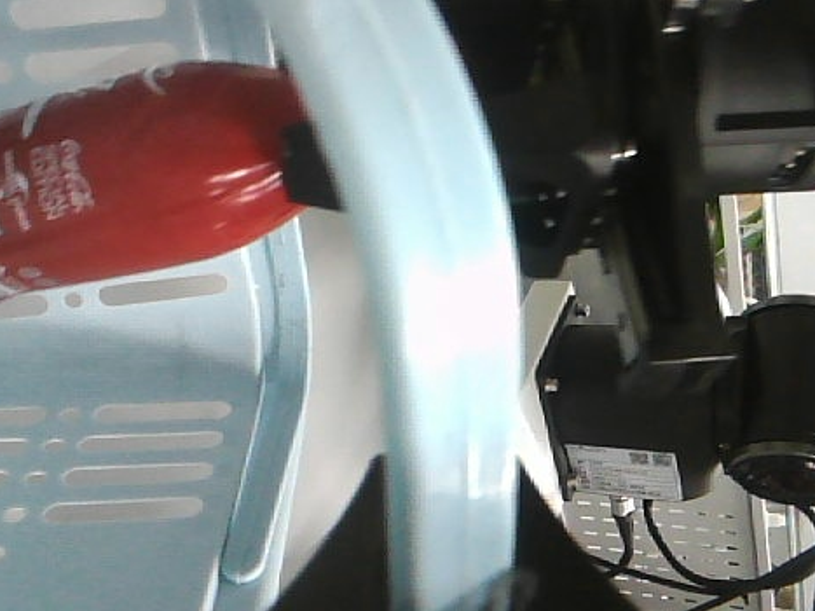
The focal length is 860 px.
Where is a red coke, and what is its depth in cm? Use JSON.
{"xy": [100, 194], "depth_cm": 17.5}
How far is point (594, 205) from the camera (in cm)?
19.2
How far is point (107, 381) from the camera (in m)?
0.293
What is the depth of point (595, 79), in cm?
18.4
